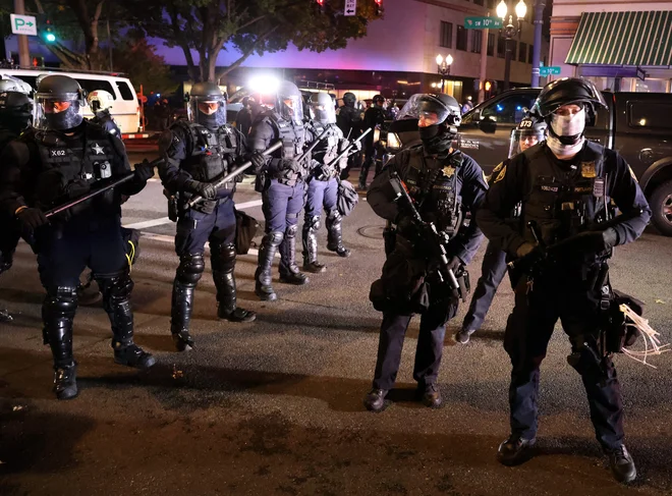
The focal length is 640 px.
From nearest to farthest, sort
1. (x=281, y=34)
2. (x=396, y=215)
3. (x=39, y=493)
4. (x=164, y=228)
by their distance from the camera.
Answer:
(x=39, y=493) → (x=396, y=215) → (x=164, y=228) → (x=281, y=34)

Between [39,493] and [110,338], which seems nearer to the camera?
[39,493]

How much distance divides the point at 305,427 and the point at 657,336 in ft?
11.3

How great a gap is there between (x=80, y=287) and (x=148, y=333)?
52.9 inches

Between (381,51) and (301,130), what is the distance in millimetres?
34627

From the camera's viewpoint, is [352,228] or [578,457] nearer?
[578,457]

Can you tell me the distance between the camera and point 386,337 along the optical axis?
411cm

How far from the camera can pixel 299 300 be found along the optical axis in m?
6.48

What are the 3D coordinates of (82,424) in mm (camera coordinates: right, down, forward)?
(-1569, 1092, 3998)

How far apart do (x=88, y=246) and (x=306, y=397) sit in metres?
1.83

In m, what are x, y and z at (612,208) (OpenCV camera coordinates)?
(1.45, -0.21, 3.37)

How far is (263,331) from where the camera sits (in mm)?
5629

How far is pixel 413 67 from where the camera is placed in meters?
38.7

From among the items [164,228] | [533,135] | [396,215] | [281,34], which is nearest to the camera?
[396,215]

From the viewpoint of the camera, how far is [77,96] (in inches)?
173

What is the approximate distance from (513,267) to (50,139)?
3.04 meters

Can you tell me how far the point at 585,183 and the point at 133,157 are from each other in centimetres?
1693

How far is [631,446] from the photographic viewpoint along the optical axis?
3.74 meters

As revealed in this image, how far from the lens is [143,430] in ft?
12.9

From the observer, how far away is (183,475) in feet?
11.3

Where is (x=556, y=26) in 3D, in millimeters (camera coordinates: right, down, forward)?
(6438, -6453, 18828)

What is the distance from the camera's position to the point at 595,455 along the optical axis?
3.64 meters

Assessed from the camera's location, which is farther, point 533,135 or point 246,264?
point 246,264
